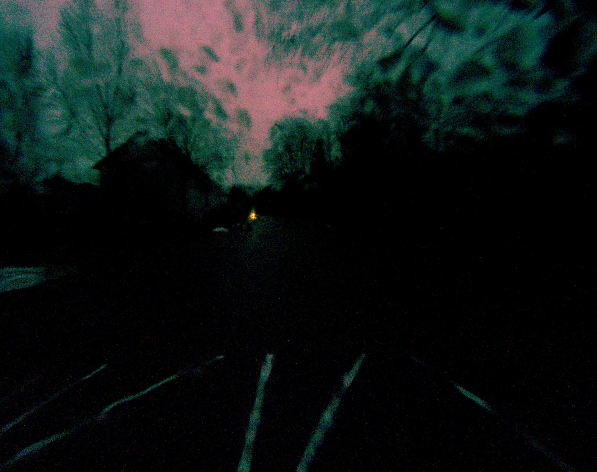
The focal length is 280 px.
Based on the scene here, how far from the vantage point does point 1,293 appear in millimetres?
5181

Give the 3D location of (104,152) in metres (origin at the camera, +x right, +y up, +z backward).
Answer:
(-17.00, 7.00, -21.14)

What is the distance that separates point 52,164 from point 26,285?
20.0m

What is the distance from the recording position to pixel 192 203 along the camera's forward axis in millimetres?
28597

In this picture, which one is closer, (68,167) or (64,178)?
(68,167)

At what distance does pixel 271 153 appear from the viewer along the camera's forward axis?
65.6 m

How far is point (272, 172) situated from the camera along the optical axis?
183 ft

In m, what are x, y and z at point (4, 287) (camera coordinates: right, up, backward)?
(-7.76, -1.35, -6.36)

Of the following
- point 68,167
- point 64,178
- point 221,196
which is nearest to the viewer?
point 68,167

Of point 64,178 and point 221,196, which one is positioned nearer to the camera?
point 64,178

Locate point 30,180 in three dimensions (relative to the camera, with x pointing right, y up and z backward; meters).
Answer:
(-21.20, 4.21, -18.69)

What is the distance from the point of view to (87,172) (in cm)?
2192

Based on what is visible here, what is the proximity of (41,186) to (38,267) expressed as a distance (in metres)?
14.5

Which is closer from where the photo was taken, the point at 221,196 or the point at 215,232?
the point at 215,232

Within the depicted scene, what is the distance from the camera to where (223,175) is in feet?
74.8

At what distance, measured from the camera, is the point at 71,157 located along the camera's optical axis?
2070 centimetres

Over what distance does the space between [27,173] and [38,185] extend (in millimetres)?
1836

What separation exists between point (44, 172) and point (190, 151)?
1297cm

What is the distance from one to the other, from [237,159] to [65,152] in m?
13.7

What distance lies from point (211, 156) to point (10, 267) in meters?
13.2

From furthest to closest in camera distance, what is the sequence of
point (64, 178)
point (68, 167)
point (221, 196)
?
point (221, 196)
point (64, 178)
point (68, 167)

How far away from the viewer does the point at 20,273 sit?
288 inches

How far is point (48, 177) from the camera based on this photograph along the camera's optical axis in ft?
65.1
